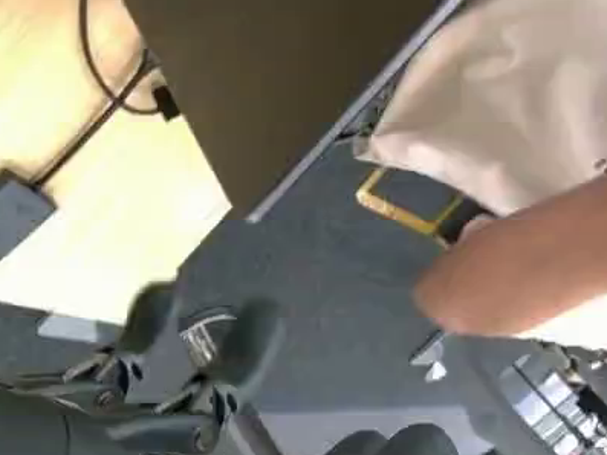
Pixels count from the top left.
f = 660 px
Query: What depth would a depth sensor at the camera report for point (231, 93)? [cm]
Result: The estimated depth of point (231, 93) from the camera is 27.5 centimetres.
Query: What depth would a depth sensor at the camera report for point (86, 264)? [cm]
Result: The estimated depth of point (86, 264) from the camera is 56.8 centimetres.
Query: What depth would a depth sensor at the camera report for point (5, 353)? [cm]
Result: The estimated depth of point (5, 353) from the camera is 171.1 centimetres.
